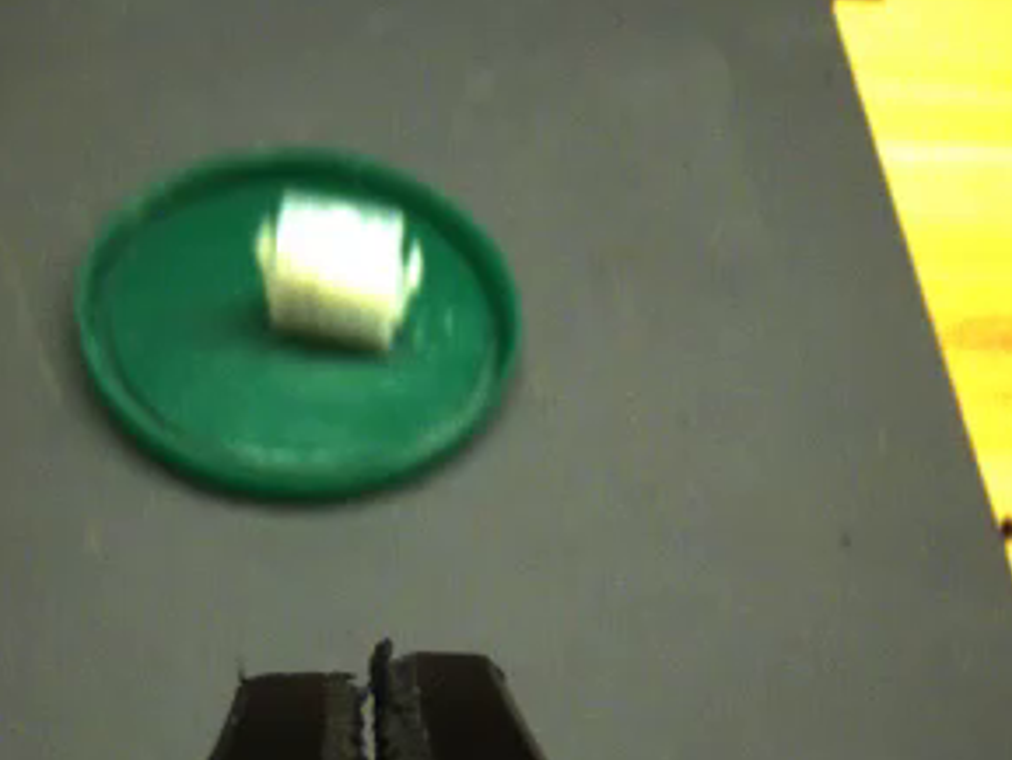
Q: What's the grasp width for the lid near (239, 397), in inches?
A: I'd put it at 3.3 inches.
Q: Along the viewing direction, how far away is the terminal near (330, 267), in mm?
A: It's roughly 398 millimetres from the lens.
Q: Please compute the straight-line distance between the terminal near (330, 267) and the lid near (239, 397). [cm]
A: Estimated: 3.0 centimetres.
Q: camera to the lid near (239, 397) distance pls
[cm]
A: Roughly 40.0 centimetres from the viewpoint.
